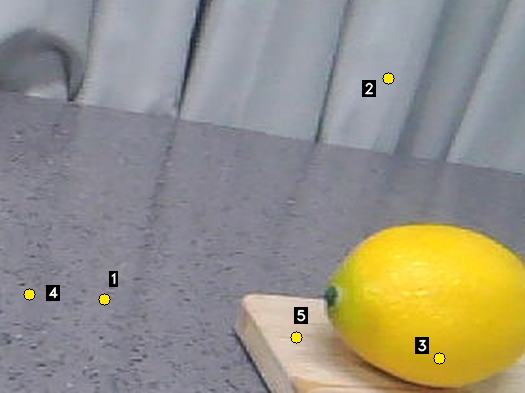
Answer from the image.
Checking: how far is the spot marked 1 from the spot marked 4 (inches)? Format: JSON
{"result_in": 1.4}
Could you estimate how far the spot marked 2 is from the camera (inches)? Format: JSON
{"result_in": 30.6}
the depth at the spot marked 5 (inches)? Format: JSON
{"result_in": 16.0}
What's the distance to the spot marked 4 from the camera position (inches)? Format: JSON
{"result_in": 16.4}
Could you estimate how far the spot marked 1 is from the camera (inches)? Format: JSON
{"result_in": 17.0}
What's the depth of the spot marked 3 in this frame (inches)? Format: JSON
{"result_in": 14.5}
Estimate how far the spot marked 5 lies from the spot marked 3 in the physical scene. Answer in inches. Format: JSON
{"result_in": 2.6}
